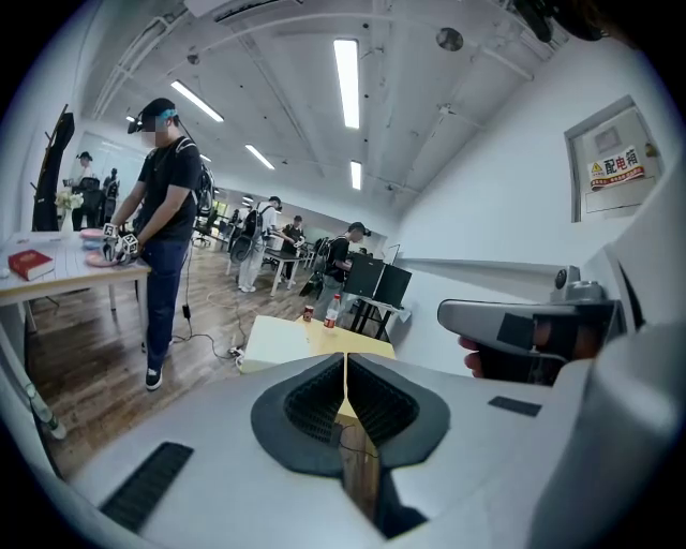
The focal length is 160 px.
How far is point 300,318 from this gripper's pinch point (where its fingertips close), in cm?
92.3

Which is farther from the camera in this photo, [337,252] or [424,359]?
[337,252]

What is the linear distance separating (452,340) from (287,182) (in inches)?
235.51

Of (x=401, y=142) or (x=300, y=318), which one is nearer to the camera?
(x=300, y=318)

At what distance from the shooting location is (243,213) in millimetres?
3526

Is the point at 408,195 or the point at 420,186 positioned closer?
the point at 420,186

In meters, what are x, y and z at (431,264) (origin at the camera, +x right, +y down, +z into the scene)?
(1.186, -0.123, 2.051)

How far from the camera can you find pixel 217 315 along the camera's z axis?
1616mm

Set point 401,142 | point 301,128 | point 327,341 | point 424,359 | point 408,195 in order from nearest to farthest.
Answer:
point 327,341 → point 424,359 → point 401,142 → point 301,128 → point 408,195

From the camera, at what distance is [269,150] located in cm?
411.8

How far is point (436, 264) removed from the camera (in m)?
1.892

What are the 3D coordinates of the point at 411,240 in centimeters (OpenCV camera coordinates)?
(125.6, -61.4, 289.2)

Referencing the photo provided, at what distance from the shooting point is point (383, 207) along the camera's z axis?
4737 millimetres

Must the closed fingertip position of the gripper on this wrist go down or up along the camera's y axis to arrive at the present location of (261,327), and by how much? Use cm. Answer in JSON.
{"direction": "down", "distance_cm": 17.7}

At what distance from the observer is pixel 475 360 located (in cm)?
12.1

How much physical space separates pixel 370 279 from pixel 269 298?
179.0 cm

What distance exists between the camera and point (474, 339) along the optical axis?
0.100 metres

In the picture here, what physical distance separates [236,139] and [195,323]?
18.232 ft

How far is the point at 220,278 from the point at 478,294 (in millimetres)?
3659

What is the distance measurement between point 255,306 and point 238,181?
5.289m

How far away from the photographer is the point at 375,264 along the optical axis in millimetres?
1856

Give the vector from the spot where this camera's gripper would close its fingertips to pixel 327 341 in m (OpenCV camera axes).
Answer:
(-0.097, 0.307, 0.705)

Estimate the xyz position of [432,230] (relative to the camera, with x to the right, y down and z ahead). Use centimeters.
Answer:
(121.6, -59.9, 203.9)

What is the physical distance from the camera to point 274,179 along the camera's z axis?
16.164 feet

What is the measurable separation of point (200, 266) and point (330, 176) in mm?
4417

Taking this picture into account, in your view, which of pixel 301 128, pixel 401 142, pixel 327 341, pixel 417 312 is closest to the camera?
pixel 327 341

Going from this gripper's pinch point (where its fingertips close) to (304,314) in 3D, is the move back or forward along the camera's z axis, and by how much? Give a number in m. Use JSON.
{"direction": "forward", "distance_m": 0.847}
